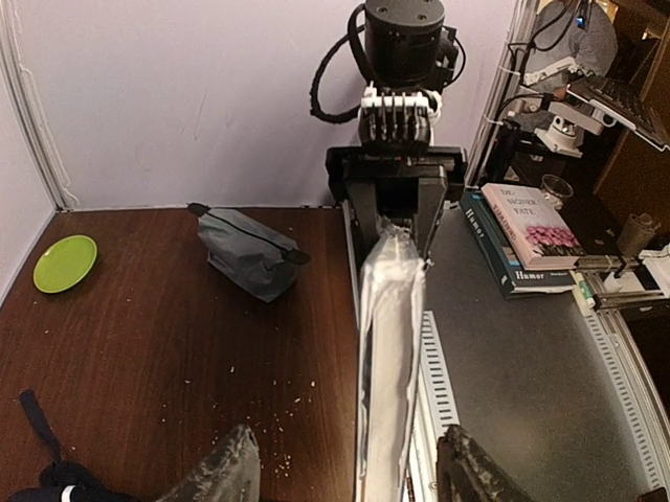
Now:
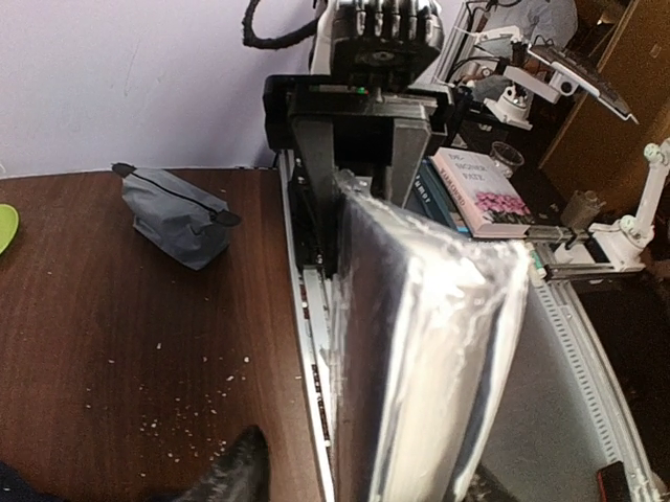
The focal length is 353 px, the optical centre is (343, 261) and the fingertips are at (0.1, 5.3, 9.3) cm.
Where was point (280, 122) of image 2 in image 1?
[338, 181]
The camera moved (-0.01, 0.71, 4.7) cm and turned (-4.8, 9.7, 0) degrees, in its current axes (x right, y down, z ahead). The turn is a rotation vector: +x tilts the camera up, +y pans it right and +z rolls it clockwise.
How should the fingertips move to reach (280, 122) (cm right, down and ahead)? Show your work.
In image 1: (338, 181)
Lens distortion: too large to triangulate
Depth ≈ 18.6 cm
Right of the camera ≈ -3.6 cm
Down from the camera ≈ -7.8 cm
Offset = (right, down, depth) − fingertips = (-3.6, -7.8, 18.6) − (0.1, 5.3, 9.3) = (-3.7, -13.1, 9.3) cm
Is that point where the fingertips would close? no
